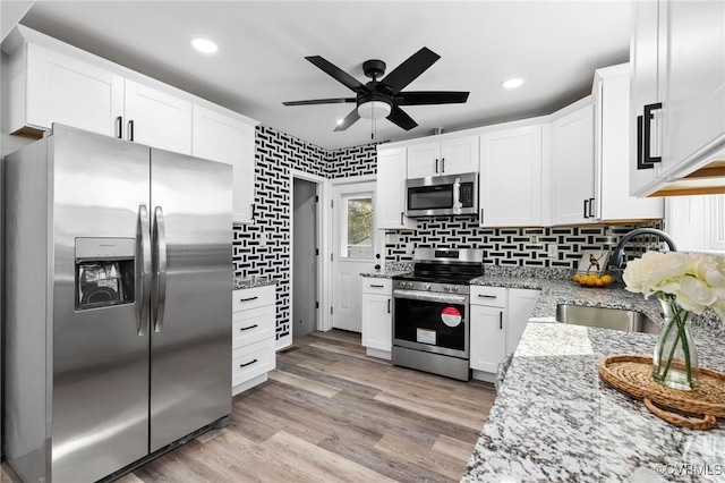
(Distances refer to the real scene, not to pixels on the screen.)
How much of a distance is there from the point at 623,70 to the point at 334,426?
3.07 meters

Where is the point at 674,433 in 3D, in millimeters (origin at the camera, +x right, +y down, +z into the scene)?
(586, 361, 623)

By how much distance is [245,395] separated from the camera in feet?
8.86

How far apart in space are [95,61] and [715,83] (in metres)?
2.80

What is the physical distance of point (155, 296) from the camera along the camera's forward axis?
183 cm

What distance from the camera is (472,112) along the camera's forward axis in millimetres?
3236

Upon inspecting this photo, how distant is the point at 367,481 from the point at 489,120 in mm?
3310

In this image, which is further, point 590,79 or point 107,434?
point 590,79

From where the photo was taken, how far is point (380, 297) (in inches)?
136

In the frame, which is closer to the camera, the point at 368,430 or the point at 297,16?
the point at 297,16

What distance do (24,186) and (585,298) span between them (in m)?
3.21

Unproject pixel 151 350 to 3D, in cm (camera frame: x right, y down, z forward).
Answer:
(-116, 60, 182)

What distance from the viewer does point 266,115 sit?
3311 mm

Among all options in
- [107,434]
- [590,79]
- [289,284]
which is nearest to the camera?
[107,434]

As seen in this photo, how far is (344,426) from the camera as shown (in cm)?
227

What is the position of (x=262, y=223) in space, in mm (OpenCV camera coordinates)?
(-1095, -192, 3625)

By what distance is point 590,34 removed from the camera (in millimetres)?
2002

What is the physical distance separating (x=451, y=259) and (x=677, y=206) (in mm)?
1963

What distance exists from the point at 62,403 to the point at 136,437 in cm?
42

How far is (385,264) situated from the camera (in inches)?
166

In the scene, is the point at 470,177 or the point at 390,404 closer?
the point at 390,404

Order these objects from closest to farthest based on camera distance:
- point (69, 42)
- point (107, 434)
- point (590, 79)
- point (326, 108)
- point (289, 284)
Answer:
point (107, 434)
point (69, 42)
point (590, 79)
point (326, 108)
point (289, 284)

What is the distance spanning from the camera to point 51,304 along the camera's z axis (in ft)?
4.94
